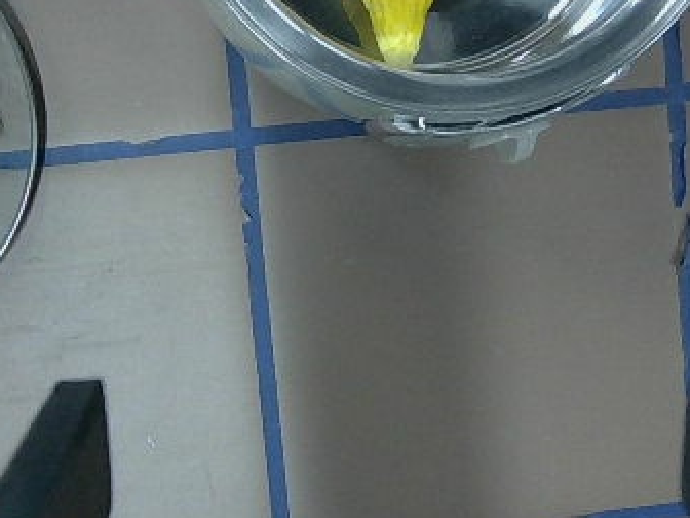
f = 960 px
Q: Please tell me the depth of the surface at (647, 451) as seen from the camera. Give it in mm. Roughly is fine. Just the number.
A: 566
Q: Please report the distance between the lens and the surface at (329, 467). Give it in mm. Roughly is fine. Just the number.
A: 553
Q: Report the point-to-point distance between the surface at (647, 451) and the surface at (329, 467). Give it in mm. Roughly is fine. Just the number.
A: 183
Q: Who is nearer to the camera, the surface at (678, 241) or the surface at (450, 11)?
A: surface at (450, 11)
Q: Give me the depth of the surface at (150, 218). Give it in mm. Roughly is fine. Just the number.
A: 522
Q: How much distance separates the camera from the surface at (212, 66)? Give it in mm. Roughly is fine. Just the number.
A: 512
